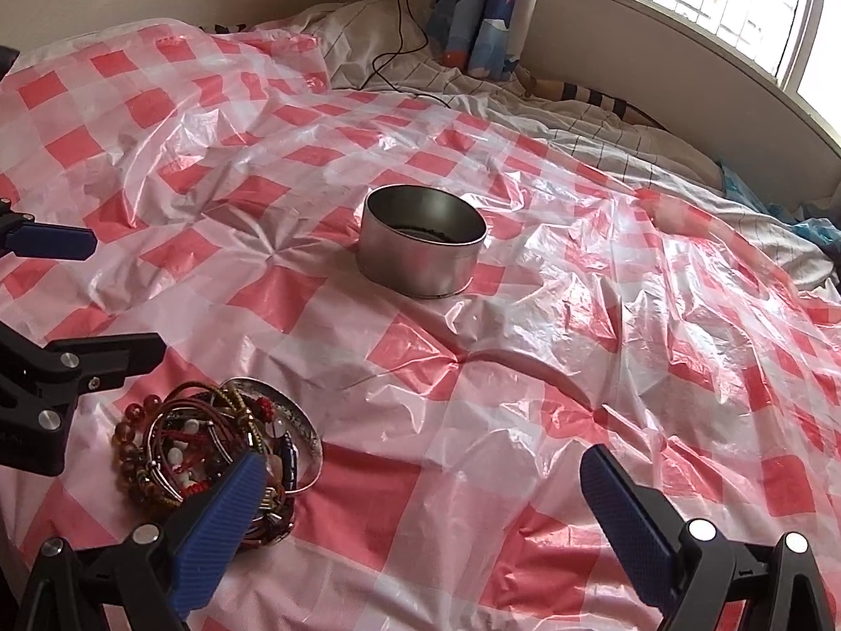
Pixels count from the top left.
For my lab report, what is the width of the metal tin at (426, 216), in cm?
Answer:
approx. 8.9 cm
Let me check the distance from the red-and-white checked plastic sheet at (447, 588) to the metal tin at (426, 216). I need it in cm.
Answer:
approx. 29.2 cm
